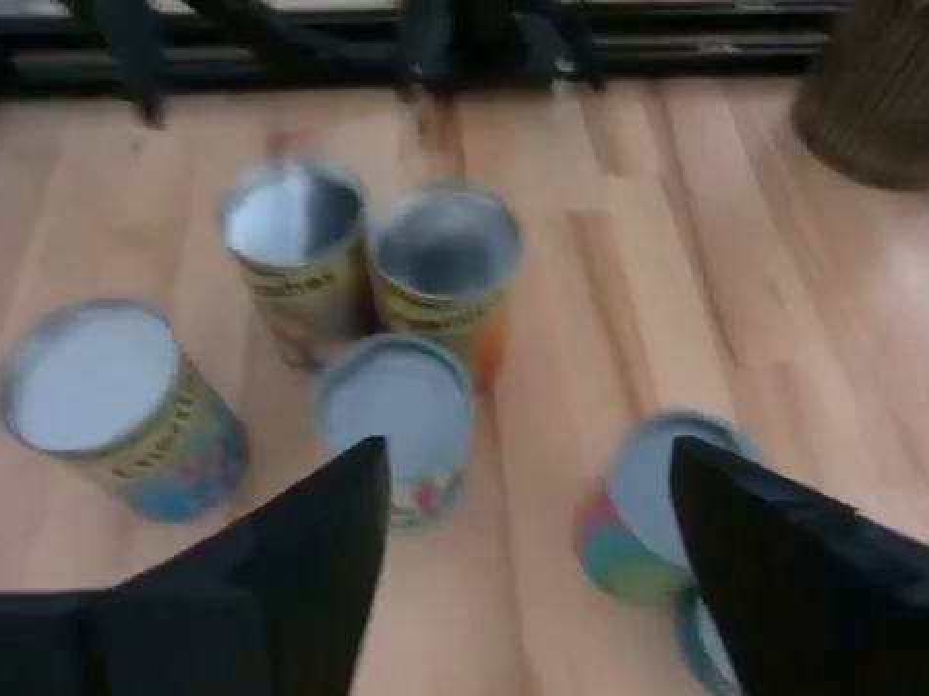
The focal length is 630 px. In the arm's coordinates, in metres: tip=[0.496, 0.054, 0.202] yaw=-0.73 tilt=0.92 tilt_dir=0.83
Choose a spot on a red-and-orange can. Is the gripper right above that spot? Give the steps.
Red-and-orange can: pixel (442, 240)
Spot straight below the gripper: (492, 638)
Gap right in the image ≈ -0.025 m
Gap up in the image ≈ 0.148 m
Image right, in the arm's axes = (cos(yaw), sin(yaw)) = (cos(-0.73), sin(-0.73)) = (0.745, -0.667)
Image up, in the arm's axes = (-sin(yaw), cos(yaw)) = (0.667, 0.745)
Move = gap right × image right + gap up × image up = -0.025 × (0.745, -0.667) + 0.148 × (0.667, 0.745) = (0.080, 0.127) m
New position = tip + move = (0.496, 0.054) + (0.080, 0.127) = (0.576, 0.181) m
Distance to move = √(0.080² + 0.127²) = 0.150 m
Lined up (within 0.02 m)? 0.150 ≥ 0.02, so no
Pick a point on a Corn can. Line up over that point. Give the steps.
Corn can: pixel (107, 403)
Spot straight below the gripper: (492, 638)
Gap right in the image ≈ -0.151 m
Gap up in the image ≈ 0.069 m
Image right, in the arm's axes = (cos(yaw), sin(yaw)) = (cos(-0.73), sin(-0.73)) = (0.745, -0.667)
Image up, in the arm's axes = (-sin(yaw), cos(yaw)) = (0.667, 0.745)
Move = gap right × image right + gap up × image up = -0.151 × (0.745, -0.667) + 0.069 × (0.667, 0.745) = (-0.066, 0.152) m
New position = tip + move = (0.496, 0.054) + (-0.066, 0.152) = (0.430, 0.206) m
Distance to move = √((-0.066)² + 0.152²) = 0.166 m
Already lined up (within 0.02 m)? 0.166 ≥ 0.02, so no
